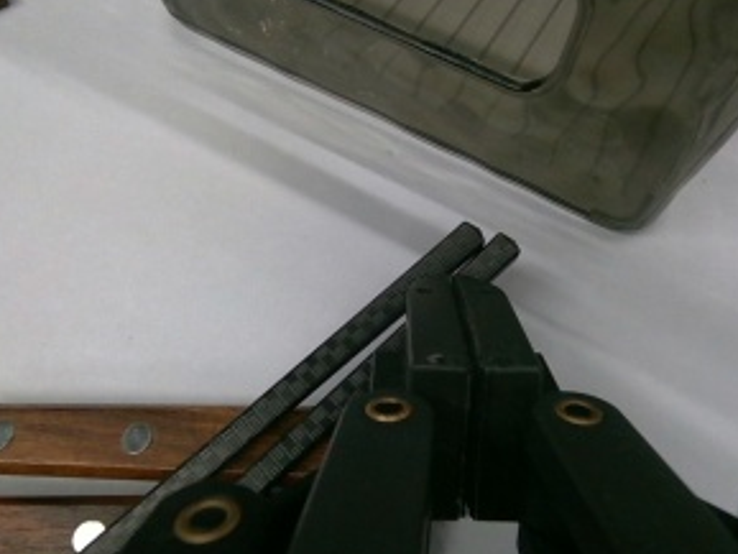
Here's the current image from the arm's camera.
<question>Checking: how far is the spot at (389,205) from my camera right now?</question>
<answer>14.0 centimeters</answer>
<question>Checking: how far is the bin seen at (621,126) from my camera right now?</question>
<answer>10.7 centimeters</answer>
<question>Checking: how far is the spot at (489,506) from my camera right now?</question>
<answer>7.4 centimeters</answer>
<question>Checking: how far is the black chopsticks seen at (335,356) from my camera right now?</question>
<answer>9.7 centimeters</answer>
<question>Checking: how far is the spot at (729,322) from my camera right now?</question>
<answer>12.1 centimeters</answer>
